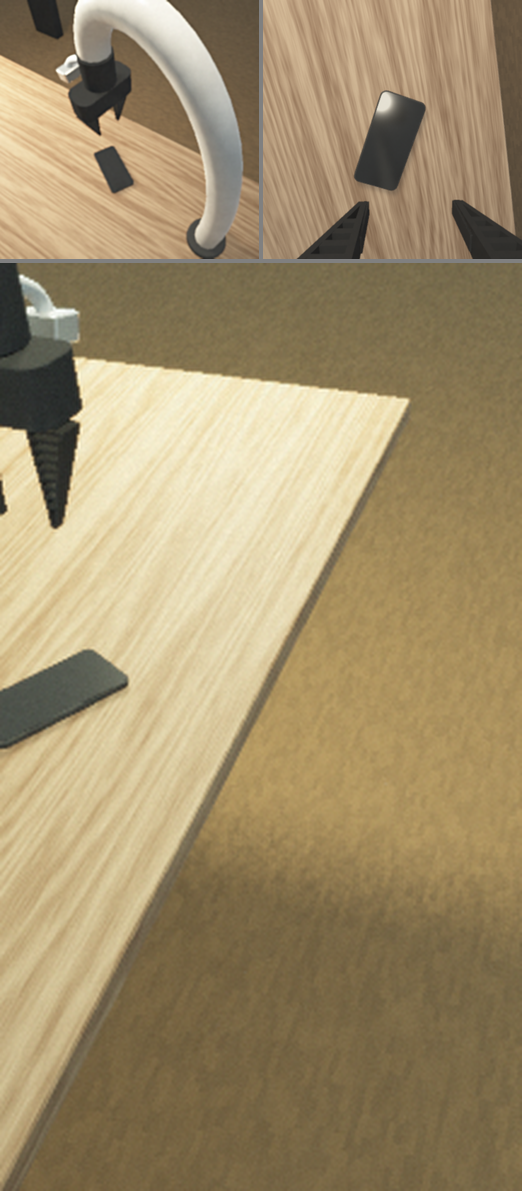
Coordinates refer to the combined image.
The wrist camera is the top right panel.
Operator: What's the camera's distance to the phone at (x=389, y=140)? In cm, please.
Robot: ~30.2 cm
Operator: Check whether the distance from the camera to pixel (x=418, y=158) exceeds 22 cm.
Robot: Yes
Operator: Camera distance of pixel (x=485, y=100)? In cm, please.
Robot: ~30.8 cm
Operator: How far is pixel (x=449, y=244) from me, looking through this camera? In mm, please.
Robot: ~353 mm
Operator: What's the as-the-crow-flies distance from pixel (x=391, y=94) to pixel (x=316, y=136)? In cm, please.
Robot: ~12.2 cm
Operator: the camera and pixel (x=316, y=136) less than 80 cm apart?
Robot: Yes
